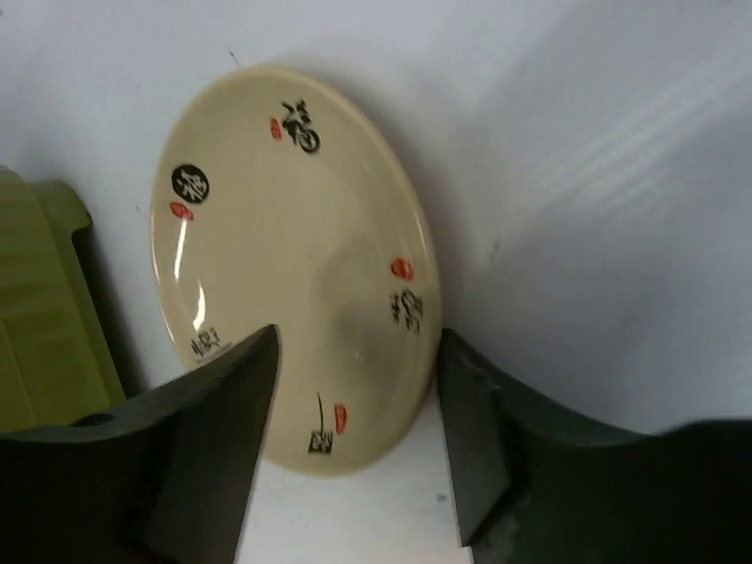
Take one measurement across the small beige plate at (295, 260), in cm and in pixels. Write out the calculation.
Physical span ≈ 14.4 cm
Edges: (242, 69), (348, 471)
Span in the image = √((348 − 242)² + (471 − 69)²) = 416 px
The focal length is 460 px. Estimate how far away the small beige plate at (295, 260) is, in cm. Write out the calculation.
Distance = focal length × physical span ÷ span in the image = 460 × 14.4 ÷ 416 = 15.9 cm
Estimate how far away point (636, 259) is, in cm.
10.9
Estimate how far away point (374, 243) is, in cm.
14.3
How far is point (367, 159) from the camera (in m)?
0.135
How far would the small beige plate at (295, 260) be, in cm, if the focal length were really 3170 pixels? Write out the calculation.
Distance = focal length × physical span ÷ span in the image = 3170 × 14.4 ÷ 416 = 109.7 cm
